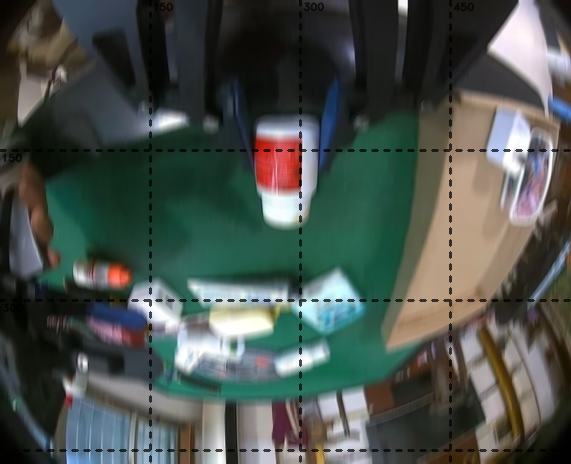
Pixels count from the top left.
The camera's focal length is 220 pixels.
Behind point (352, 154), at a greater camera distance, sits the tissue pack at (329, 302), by 5.4 centimeters.
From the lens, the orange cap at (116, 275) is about 16.4 centimeters away.
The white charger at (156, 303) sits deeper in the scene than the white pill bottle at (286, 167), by 7.7 centimeters.
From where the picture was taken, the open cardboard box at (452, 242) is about 18.0 centimeters away.
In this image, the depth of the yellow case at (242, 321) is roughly 20.4 centimeters.
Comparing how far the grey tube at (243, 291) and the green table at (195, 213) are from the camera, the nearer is the green table.
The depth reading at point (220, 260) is 17.8 centimeters.
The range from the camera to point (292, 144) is 9.2 centimeters.
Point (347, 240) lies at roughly 17.7 centimeters from the camera.
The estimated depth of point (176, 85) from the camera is 6.3 centimeters.
